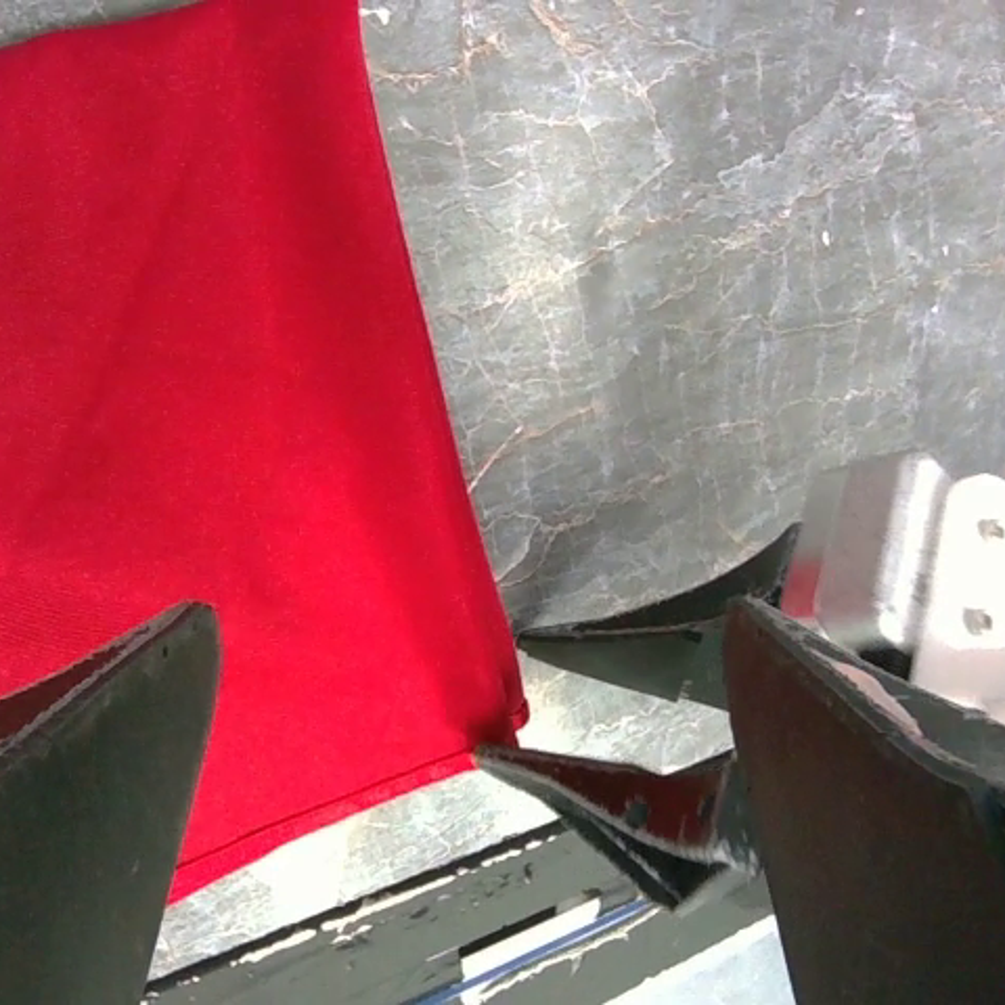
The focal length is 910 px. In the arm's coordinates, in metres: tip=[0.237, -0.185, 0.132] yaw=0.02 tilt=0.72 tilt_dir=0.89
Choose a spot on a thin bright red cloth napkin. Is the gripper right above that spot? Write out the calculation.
Thin bright red cloth napkin: pixel (9, 396)
Spot straight below the gripper: (249, 442)
Offset right in the image ≈ -0.057 m
Offset up in the image ≈ 0.020 m
Image right, in the arm's axes = (cos(yaw), sin(yaw)) = (cos(0.02), sin(0.02)) = (1.000, 0.020)
Image up, in the arm's axes = (-sin(yaw), cos(yaw)) = (-0.020, 1.000)
Move = offset right × image right + offset up × image up = -0.057 × (1.000, 0.020) + 0.020 × (-0.020, 1.000) = (-0.057, 0.019) m
New position = tip + move = (0.237, -0.185) + (-0.057, 0.019) = (0.180, -0.166) m
Length of the move = √((-0.057)² + 0.019²) = 0.060 m
Lined up (within 0.02 m)? 0.060 ≥ 0.02, so no
